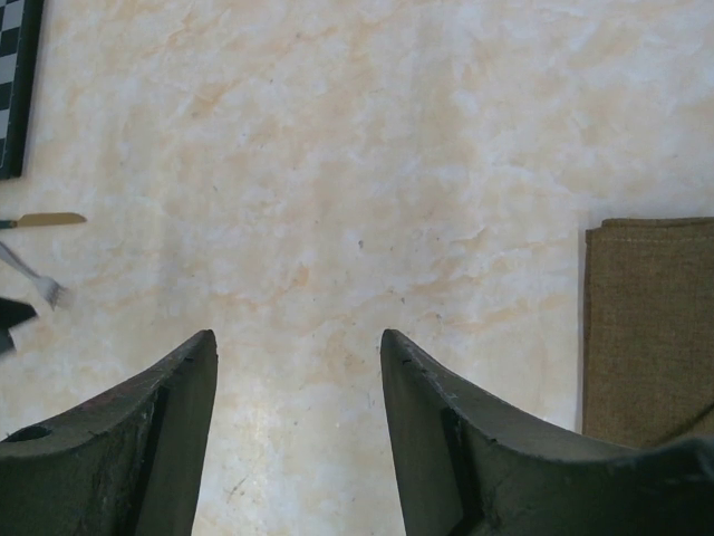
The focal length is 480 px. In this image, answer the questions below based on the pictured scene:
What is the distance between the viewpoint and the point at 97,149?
50.4cm

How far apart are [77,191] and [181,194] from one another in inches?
5.80

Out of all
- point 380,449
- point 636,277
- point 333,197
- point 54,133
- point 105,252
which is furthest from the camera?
point 54,133

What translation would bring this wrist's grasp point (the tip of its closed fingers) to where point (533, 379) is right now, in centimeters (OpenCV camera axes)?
(13.6, 5.3, 18.8)

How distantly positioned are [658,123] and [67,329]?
55.1cm

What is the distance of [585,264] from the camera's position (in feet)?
1.087

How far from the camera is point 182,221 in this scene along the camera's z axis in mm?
452

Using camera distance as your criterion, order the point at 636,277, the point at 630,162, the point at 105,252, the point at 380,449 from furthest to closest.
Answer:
1. the point at 105,252
2. the point at 380,449
3. the point at 630,162
4. the point at 636,277

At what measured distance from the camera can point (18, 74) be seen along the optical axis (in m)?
0.539

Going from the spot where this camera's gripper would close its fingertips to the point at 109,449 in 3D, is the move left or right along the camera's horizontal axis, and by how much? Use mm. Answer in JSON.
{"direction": "left", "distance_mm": 16}

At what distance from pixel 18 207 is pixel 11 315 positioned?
273 mm

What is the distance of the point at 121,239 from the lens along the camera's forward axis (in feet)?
1.561

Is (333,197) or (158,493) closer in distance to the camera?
(158,493)

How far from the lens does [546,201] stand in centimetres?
34.9

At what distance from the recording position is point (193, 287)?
1.439 feet

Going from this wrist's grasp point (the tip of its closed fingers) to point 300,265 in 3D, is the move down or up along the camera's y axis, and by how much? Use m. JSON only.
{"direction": "up", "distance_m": 0.024}

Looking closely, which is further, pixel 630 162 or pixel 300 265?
pixel 300 265

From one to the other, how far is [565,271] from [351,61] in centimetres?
24.2

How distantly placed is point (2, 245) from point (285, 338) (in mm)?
399

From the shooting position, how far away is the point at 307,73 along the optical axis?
42.8cm

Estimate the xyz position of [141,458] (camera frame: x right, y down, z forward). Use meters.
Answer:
(-0.036, 0.032, 0.076)

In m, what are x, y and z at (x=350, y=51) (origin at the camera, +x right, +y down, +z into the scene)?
(-0.006, -0.185, 0.416)

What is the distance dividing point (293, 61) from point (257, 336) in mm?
249

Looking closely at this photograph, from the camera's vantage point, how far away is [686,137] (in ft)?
1.070

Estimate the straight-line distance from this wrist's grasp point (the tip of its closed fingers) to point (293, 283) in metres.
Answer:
0.260

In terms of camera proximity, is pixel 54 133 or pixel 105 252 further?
pixel 54 133

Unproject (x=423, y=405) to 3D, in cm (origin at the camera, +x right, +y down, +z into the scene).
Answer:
(1.3, 2.8, 9.8)
